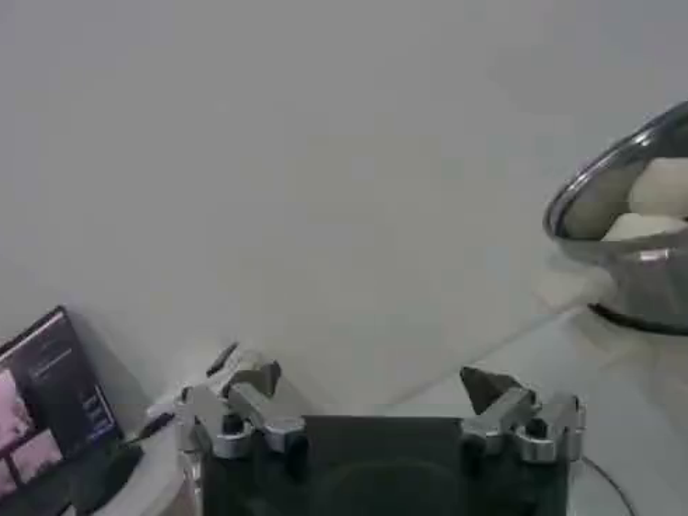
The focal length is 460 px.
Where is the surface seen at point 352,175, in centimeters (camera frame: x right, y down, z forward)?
(0.8, -7.7, 43.7)

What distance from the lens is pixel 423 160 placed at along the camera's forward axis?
1.444 feet

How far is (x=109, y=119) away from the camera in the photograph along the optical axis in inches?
16.56

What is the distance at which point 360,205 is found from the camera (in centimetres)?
43.9

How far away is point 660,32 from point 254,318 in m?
0.48

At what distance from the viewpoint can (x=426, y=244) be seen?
0.45 meters

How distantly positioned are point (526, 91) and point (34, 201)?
0.47 meters

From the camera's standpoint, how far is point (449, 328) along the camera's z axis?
448mm

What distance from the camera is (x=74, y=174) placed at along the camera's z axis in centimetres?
42.2

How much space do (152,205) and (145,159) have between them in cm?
4.2

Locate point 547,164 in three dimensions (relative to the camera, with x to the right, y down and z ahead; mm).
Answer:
(197, -90, 444)

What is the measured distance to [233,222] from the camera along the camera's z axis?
43.3cm

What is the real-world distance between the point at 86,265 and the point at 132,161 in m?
0.10

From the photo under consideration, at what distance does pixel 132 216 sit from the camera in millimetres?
427

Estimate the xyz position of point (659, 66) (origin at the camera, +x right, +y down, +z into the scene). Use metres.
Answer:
(0.306, -0.185, 0.442)

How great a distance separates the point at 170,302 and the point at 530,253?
346mm

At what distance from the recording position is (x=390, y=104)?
43.4 centimetres

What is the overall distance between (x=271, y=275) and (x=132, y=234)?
0.432 ft
